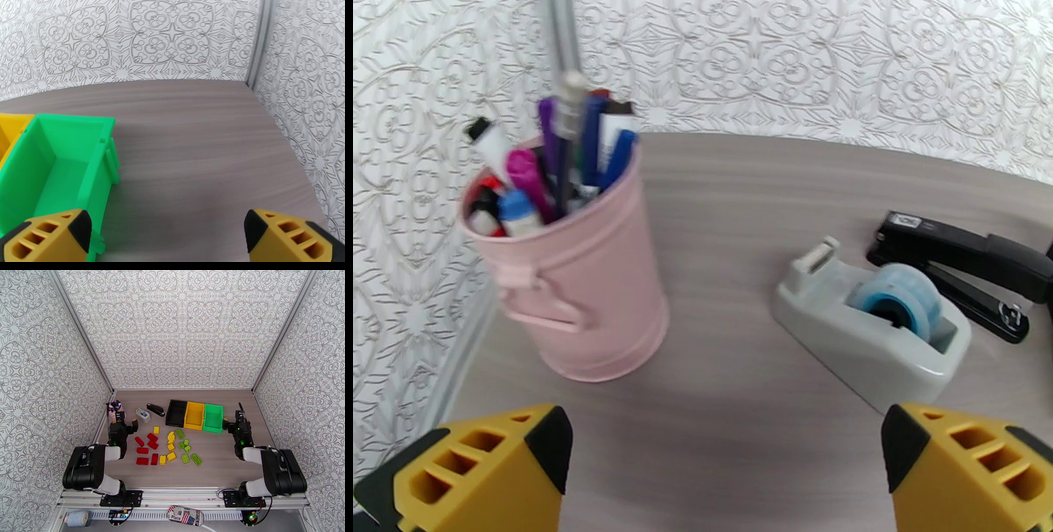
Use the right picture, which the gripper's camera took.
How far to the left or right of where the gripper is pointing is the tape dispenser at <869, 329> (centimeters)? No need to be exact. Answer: Right: 8cm.
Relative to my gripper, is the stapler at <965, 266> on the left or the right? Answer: Right.
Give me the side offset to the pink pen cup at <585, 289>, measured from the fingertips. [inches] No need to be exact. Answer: Left: 2in.
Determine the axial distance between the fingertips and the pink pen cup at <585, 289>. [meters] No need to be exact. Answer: 0.07m.
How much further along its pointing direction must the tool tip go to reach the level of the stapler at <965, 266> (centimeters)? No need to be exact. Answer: 13cm.
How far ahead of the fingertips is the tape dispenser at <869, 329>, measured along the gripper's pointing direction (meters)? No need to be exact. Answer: 0.08m.
